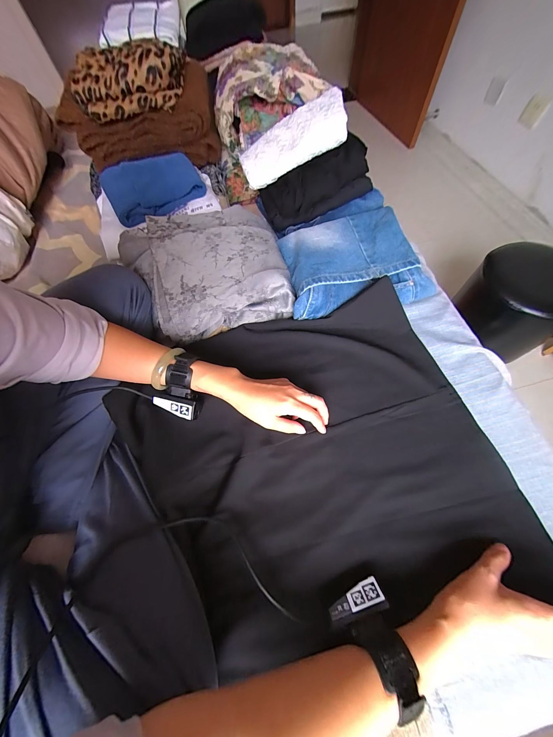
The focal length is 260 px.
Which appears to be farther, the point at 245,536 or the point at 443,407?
the point at 443,407

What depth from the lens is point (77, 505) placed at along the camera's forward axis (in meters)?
0.368

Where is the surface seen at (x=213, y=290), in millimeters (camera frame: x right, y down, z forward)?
(-104, -128, 423)

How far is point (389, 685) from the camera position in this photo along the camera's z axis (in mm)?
223

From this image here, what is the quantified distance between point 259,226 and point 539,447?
575mm

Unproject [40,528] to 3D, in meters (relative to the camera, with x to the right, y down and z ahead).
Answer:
(-0.325, 0.221, 0.355)

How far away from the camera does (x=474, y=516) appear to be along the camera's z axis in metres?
0.335

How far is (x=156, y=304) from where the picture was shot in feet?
1.444

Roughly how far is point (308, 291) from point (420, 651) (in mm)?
444

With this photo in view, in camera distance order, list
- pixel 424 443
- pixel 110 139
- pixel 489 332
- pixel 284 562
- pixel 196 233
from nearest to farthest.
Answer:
pixel 284 562
pixel 424 443
pixel 196 233
pixel 110 139
pixel 489 332

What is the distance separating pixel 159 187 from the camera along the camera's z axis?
53.0cm

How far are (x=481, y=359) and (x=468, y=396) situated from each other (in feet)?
0.253

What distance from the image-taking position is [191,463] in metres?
0.381

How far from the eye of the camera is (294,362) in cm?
46.2

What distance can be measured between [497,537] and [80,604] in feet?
1.574

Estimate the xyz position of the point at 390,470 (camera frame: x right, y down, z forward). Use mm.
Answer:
(162, 144, 366)

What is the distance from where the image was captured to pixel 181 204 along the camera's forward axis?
0.541m

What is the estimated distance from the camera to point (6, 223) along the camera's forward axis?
22.85 inches

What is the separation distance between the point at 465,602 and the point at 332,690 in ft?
0.510

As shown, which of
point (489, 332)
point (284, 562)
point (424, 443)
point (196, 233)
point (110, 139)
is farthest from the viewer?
point (489, 332)

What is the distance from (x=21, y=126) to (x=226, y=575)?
43.02 inches

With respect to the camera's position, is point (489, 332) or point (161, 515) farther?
point (489, 332)

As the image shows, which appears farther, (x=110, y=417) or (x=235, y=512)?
(x=110, y=417)
